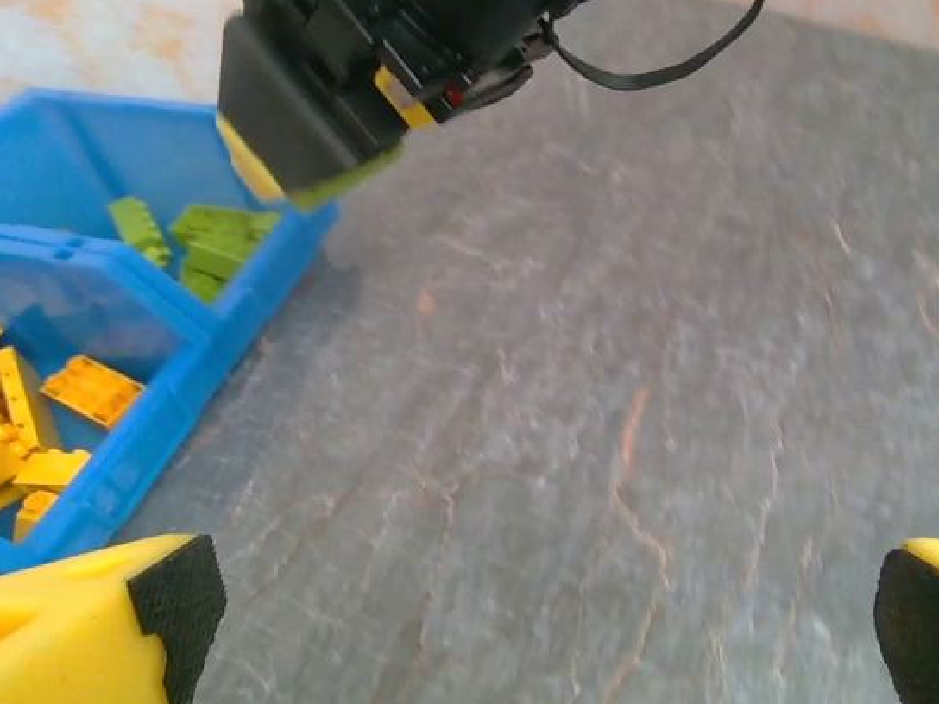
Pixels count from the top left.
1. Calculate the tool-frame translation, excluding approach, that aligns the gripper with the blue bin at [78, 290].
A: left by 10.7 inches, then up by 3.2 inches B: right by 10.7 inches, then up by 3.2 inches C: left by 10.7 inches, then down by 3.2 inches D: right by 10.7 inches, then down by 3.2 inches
C
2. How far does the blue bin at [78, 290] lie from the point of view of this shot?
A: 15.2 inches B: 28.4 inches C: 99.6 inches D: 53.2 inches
A
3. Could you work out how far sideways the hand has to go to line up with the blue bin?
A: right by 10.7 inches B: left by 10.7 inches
B
